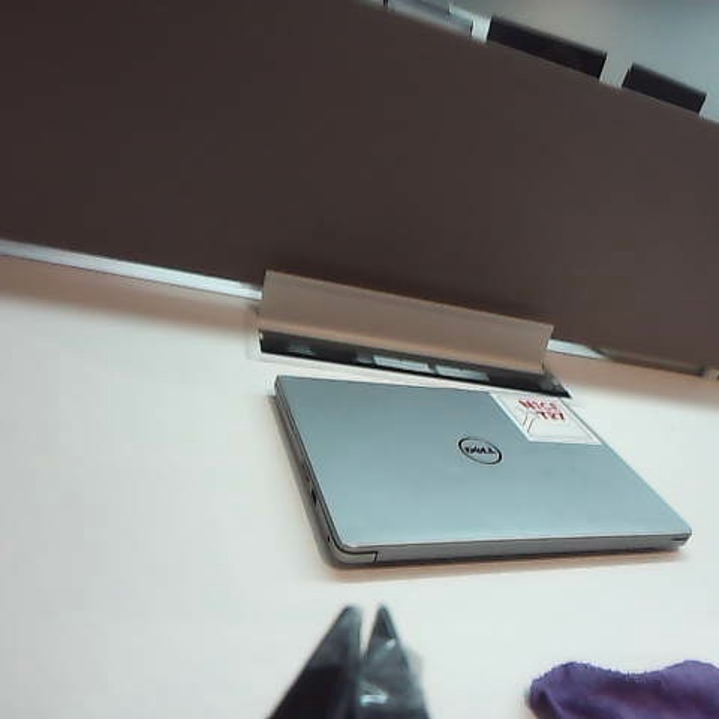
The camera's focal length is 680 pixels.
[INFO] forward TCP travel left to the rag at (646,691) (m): 0.195
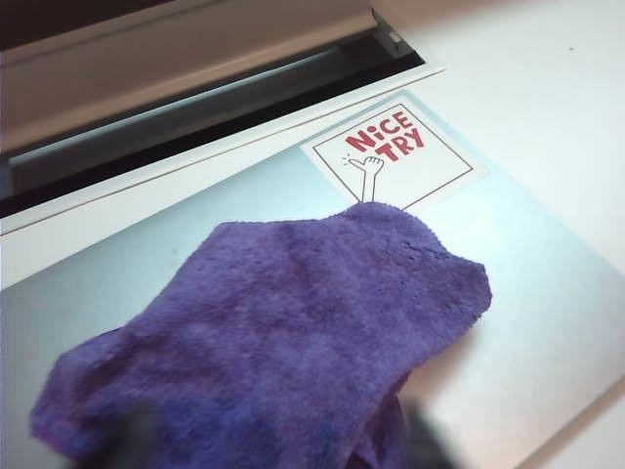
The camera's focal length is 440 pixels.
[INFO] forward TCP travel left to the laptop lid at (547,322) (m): 0.124
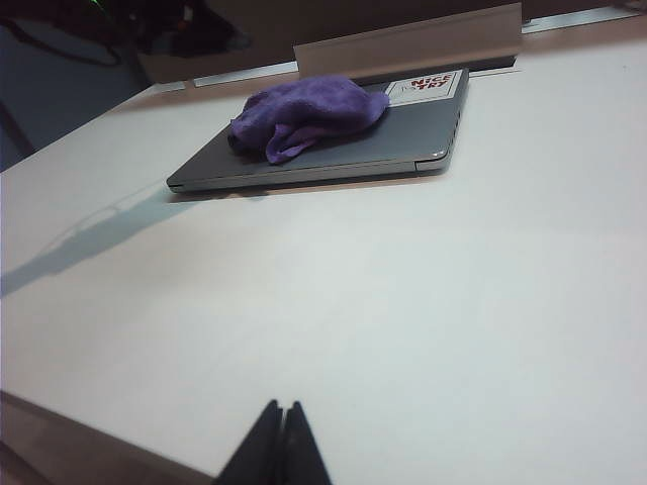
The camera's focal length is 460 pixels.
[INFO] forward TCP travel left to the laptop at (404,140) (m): 0.378
